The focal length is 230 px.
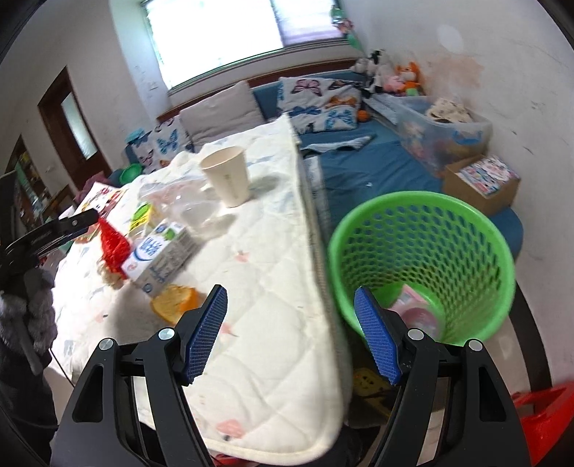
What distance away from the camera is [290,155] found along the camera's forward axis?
17.82 inches

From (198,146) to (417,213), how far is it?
5.492 ft

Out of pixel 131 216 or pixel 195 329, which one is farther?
pixel 131 216

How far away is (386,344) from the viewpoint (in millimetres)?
72

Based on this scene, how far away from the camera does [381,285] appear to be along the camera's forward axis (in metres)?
0.453

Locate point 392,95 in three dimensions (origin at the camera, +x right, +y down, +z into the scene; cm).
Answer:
(64.4, -84.3, 108.4)

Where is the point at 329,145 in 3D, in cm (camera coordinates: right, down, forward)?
(22.6, -47.5, 113.5)

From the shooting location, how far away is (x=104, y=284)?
1.024 ft

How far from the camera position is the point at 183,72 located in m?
1.863

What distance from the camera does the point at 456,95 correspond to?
2.188 ft

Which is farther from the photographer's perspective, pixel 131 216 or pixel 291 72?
pixel 291 72

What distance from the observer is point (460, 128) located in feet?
1.810

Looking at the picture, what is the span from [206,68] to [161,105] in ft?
2.091

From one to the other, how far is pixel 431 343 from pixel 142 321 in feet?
1.015

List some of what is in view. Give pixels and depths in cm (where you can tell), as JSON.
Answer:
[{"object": "pinkish round container", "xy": [416, 312]}, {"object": "paper cup", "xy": [226, 175], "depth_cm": 31.8}, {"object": "green mesh basket", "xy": [424, 258]}]

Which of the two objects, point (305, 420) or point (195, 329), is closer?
point (195, 329)

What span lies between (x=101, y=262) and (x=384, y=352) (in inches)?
16.03

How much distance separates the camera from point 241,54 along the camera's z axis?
1.790m
